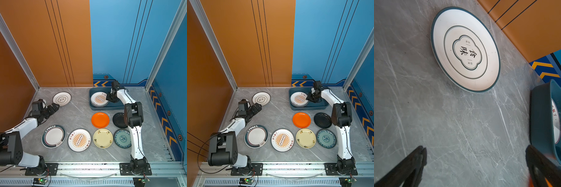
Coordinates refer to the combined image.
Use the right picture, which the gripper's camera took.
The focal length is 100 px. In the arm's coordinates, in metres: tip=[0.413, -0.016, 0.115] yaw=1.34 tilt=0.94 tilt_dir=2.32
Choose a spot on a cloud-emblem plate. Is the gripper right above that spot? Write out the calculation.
Cloud-emblem plate: pixel (465, 48)
Going straight down, the gripper lands at: (436, 139)
Error right in the image ≈ 0.045 m
Error up in the image ≈ 0.177 m
Image right, in the arm's axes = (cos(yaw), sin(yaw)) = (cos(1.34), sin(1.34)) = (0.229, 0.973)
Image up, in the arm's axes = (-sin(yaw), cos(yaw)) = (-0.973, 0.229)
Move = error right × image right + error up × image up = 0.045 × (0.229, 0.973) + 0.177 × (-0.973, 0.229) = (-0.162, 0.084) m
New position = tip + move = (0.413, -0.016) + (-0.162, 0.084) = (0.251, 0.068) m
Distance to move = √((-0.162)² + 0.084²) = 0.182 m
Lined up (within 0.02 m)? 0.182 ≥ 0.02, so no
